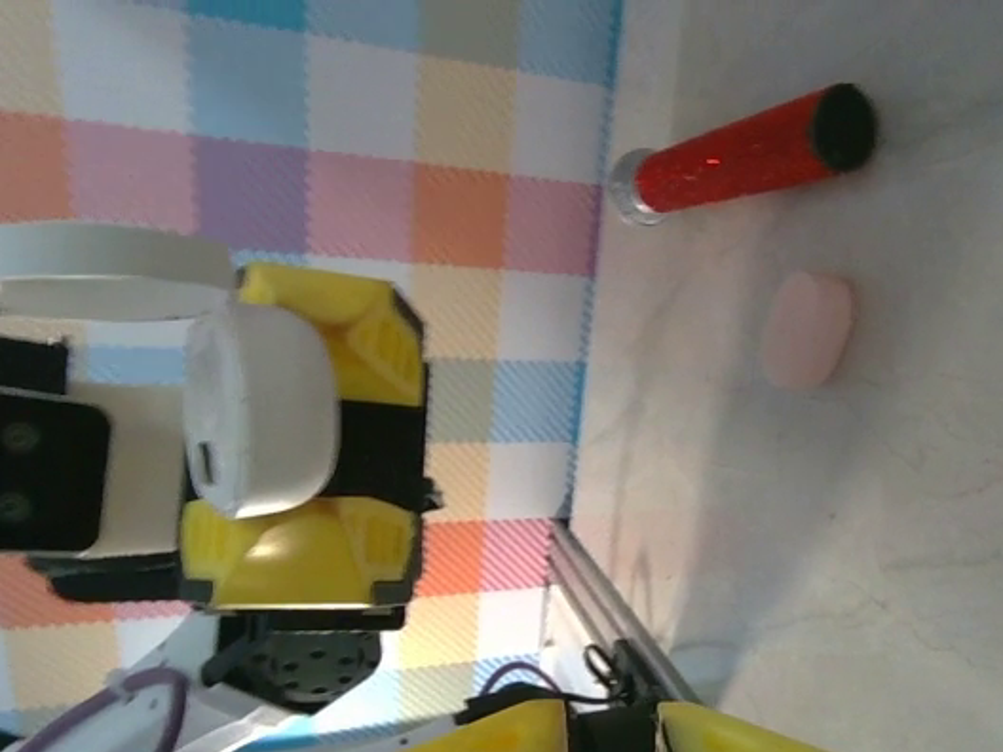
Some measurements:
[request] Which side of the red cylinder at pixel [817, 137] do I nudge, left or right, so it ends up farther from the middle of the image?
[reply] Left
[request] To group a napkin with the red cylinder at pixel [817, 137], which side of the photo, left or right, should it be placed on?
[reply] Right
